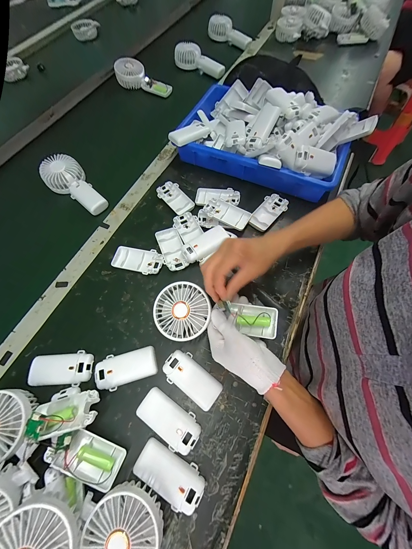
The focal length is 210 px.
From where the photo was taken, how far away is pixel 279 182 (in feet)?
1.528

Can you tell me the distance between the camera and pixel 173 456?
0.296 metres

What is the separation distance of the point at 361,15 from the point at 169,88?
70.7cm

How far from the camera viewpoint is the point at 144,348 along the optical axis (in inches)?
13.82

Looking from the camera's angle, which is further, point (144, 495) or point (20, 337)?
point (20, 337)

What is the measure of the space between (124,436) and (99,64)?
4.808 feet

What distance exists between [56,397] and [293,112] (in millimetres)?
672

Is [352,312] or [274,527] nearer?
[352,312]

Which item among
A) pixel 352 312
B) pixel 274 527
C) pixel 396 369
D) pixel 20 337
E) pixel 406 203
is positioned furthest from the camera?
pixel 274 527

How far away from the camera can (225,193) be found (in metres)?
0.485

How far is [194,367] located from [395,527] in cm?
26.7

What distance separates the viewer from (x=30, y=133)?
0.725m

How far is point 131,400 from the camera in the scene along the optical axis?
329 millimetres

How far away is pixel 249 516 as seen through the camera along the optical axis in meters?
0.811

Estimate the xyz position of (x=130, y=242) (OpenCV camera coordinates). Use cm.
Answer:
(-15.8, -6.7, 45.0)

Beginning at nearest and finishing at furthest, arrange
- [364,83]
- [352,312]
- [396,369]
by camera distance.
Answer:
[396,369]
[352,312]
[364,83]

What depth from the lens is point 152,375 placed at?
335mm

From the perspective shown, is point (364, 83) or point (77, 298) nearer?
point (77, 298)

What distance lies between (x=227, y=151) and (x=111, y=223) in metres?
0.297

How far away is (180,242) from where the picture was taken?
1.418 feet

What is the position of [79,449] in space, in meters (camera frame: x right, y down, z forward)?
(-0.168, 0.233, 0.285)

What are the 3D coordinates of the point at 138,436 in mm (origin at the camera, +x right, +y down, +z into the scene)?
(-97, 232, 307)

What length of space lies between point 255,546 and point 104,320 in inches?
42.04
